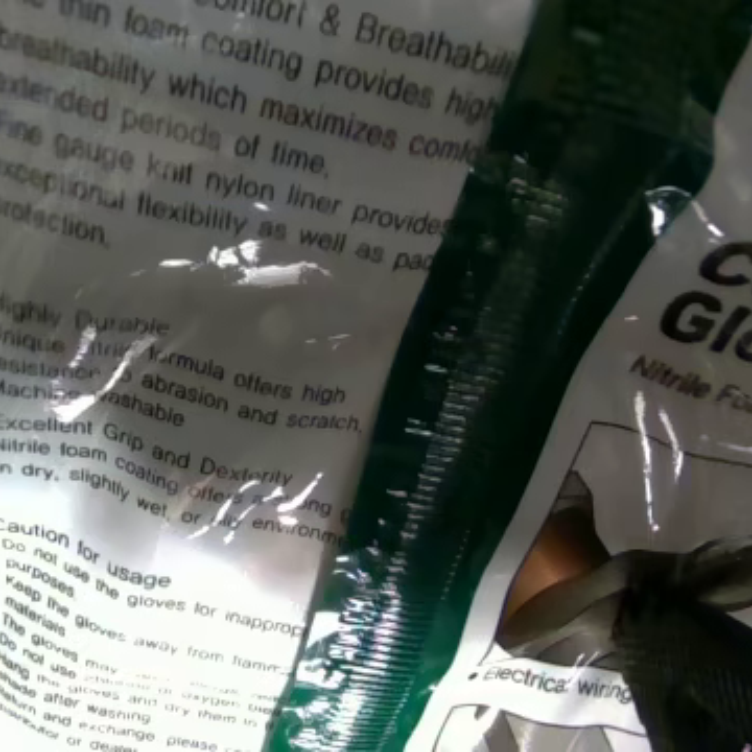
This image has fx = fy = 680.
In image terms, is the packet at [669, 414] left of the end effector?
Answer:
nope
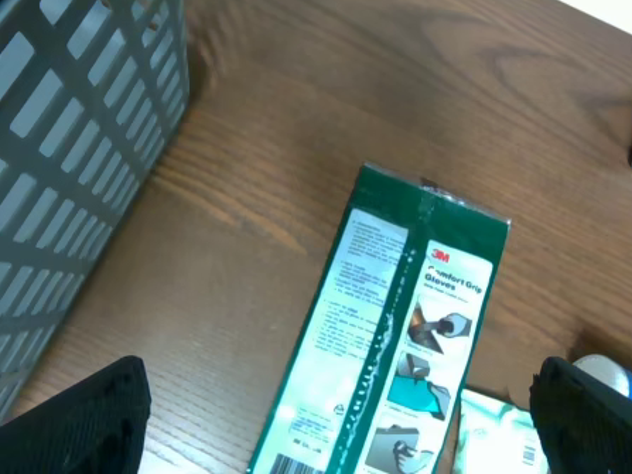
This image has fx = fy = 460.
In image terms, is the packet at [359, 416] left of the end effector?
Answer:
nope
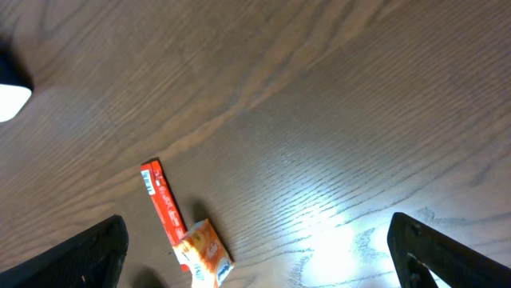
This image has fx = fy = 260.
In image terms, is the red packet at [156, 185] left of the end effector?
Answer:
yep
